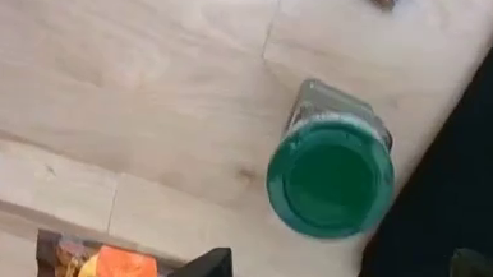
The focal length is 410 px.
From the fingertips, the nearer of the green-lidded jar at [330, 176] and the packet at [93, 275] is the green-lidded jar.
